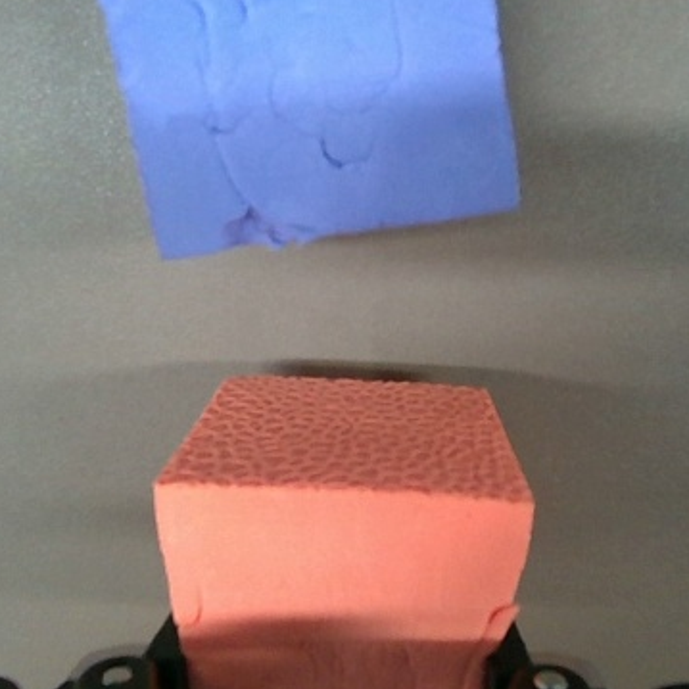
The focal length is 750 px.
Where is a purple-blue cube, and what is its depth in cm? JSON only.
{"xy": [302, 64], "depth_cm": 11.7}
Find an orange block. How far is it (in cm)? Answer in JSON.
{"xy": [340, 534], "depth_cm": 11.3}
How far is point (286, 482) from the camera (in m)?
0.112
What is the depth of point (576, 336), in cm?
18.9
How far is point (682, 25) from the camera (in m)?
0.168
